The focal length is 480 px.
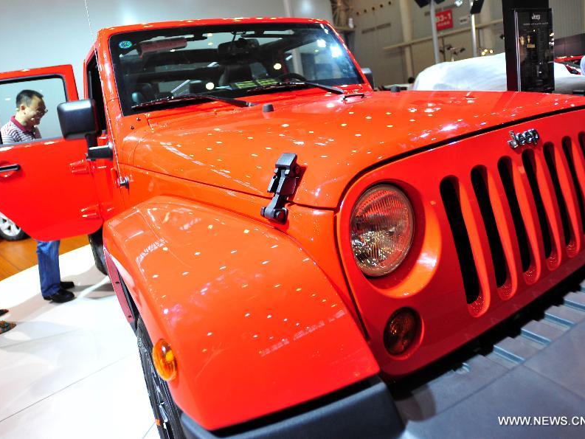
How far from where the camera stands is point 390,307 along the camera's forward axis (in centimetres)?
108

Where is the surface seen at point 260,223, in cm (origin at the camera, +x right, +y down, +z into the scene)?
(-8, 1, 123)

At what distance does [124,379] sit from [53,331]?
3.65ft

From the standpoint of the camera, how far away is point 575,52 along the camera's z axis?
12462 millimetres

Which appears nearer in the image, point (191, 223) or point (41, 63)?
point (191, 223)

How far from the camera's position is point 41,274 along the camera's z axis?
3.84m

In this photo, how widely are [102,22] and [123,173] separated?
16.8 ft

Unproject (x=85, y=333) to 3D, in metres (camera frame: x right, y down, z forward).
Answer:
(-1.40, 0.77, 3.18)

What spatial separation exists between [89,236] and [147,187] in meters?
2.53

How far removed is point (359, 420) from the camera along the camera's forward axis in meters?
0.96

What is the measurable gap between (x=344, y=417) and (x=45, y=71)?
11.3 ft

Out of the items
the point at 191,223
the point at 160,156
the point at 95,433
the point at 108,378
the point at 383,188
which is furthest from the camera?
the point at 108,378

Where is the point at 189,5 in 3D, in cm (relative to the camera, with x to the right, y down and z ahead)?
(-151, -315, 695)

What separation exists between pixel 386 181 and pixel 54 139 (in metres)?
3.11

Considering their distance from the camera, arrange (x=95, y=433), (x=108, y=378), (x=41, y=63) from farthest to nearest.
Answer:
(x=41, y=63), (x=108, y=378), (x=95, y=433)

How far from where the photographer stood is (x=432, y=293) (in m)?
1.11

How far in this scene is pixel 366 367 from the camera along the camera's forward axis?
1000mm

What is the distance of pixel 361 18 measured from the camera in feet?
44.8

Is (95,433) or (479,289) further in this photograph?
(95,433)

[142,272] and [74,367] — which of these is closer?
[142,272]

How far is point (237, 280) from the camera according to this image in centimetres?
104

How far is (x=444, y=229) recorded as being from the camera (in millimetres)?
1128

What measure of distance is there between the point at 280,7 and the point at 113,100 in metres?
6.39
